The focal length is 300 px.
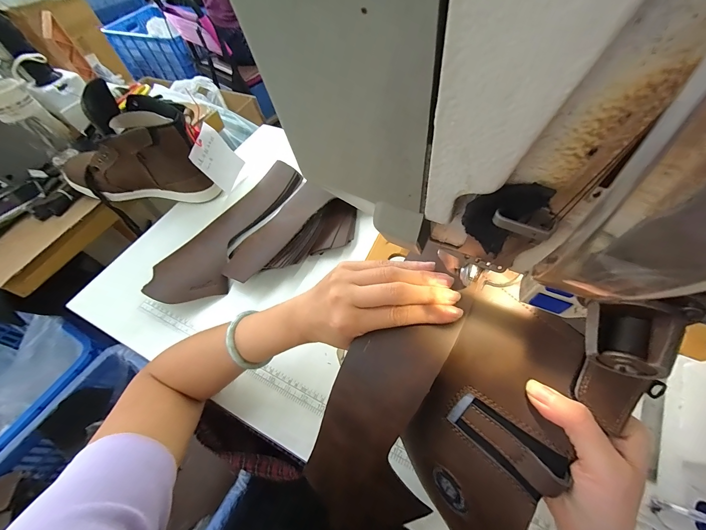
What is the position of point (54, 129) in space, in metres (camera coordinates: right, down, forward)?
(-0.594, -0.269, 0.596)

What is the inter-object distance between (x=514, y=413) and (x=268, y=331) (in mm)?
212

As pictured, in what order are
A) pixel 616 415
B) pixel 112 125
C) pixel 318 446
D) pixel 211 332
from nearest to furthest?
pixel 616 415 → pixel 318 446 → pixel 211 332 → pixel 112 125

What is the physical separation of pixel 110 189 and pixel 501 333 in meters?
0.675

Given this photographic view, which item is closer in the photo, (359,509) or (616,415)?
(616,415)

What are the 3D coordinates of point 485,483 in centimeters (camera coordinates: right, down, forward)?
(9.4, 15.4, 21.2)

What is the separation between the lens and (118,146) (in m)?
0.450

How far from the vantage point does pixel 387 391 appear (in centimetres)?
21.9

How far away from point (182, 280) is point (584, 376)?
0.485 m

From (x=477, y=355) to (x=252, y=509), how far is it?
0.526 m

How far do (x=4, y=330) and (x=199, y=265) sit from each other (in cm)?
77.7

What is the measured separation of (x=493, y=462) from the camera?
0.686 ft

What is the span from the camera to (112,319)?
551mm

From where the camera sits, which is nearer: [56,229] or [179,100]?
[56,229]

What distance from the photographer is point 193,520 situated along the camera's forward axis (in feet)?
1.575

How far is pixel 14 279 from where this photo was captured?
19.74 inches

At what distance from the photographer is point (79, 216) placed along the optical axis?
549 mm

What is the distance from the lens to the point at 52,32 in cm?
61.7

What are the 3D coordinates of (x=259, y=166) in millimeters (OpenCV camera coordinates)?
(-194, -204, 623)

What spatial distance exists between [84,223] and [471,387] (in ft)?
2.286

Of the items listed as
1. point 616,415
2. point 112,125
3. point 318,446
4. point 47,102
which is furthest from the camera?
point 47,102

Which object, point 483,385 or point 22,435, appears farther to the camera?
point 22,435

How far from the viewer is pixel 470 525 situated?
0.743 ft
